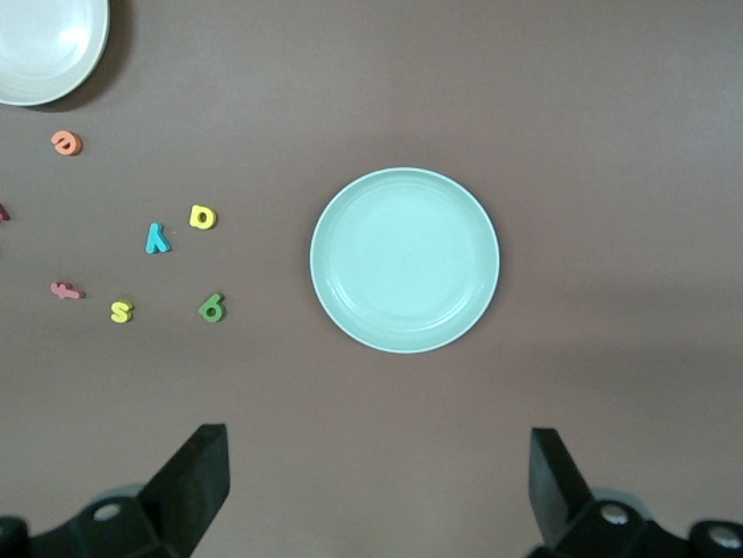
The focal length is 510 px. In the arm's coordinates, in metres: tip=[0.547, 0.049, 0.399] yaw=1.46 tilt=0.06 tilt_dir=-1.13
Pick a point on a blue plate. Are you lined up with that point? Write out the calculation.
Blue plate: pixel (404, 263)
Where the gripper would land: (423, 253)
Offset right in the picture ≈ -0.021 m
Offset up in the picture ≈ -0.010 m
Picture right, in the arm's axes = (cos(yaw), sin(yaw)) = (cos(1.46), sin(1.46)) = (0.111, 0.994)
Picture up, in the arm's axes = (-sin(yaw), cos(yaw)) = (-0.994, 0.111)
Move = offset right × picture right + offset up × picture up = -0.021 × (0.111, 0.994) + (-0.010) × (-0.994, 0.111) = (0.008, -0.022) m
Goal = tip + move = (0.547, 0.049) + (0.008, -0.022) = (0.555, 0.027) m
Length of the move = √(0.008² + (-0.022)²) = 0.023 m
Lined up (within 0.02 m)? 0.023 ≥ 0.02, so no
